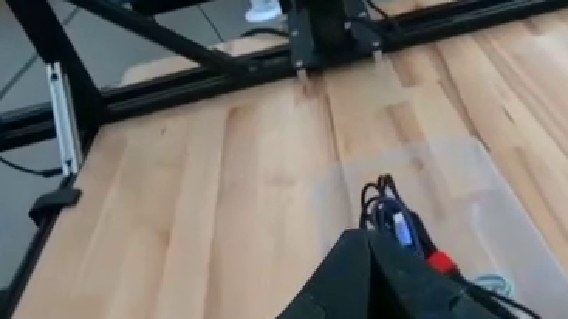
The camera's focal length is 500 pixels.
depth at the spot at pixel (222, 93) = 73.5 cm.
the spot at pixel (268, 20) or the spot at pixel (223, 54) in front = The spot at pixel (223, 54).
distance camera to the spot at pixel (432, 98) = 58.4 cm.
